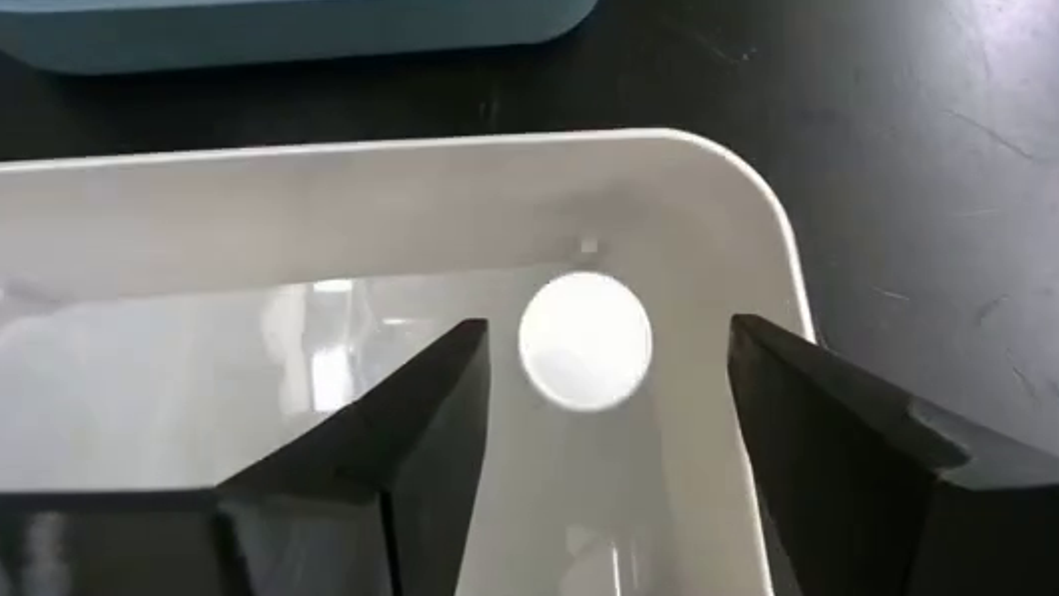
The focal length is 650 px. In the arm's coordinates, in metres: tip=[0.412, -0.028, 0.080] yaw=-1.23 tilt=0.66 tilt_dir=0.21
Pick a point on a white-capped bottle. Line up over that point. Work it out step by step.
White-capped bottle: pixel (586, 343)
Going straight down, the gripper lands at: (607, 358)
Error right in the image: about -0.004 m
Error up in the image: about 0.003 m
Image right, in the arm's axes = (cos(yaw), sin(yaw)) = (cos(-1.23), sin(-1.23)) = (0.334, -0.942)
Image up, in the arm's axes = (-sin(yaw), cos(yaw)) = (0.942, 0.334)
Move = error right * image right + error up * image up = -0.004 * (0.334, -0.942) + 0.003 * (0.942, 0.334) = (0.001, 0.005) m
New position = tip + move = (0.412, -0.028) + (0.001, 0.005) = (0.413, -0.023) m
Distance to move = sqrt(0.001^2 + 0.005^2) = 0.005 m
Lined up before the move (within 0.02 m)? 0.005 < 0.02, so yes
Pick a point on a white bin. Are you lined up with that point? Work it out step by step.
White bin: pixel (714, 185)
Going straight down, the gripper lands at: (607, 358)
Error right in the image: about 0.020 m
Error up in the image: about 0.033 m
Image right, in the arm's axes = (cos(yaw), sin(yaw)) = (cos(-1.23), sin(-1.23)) = (0.334, -0.942)
Image up, in the arm's axes = (-sin(yaw), cos(yaw)) = (0.942, 0.334)
Move = error right * image right + error up * image up = 0.020 * (0.334, -0.942) + 0.033 * (0.942, 0.334) = (0.038, -0.008) m
New position = tip + move = (0.412, -0.028) + (0.038, -0.008) = (0.450, -0.036) m
Distance to move = sqrt(0.038^2 + (-0.008)^2) = 0.039 m
Lined up (within 0.02 m)? 0.039 >= 0.02, so no
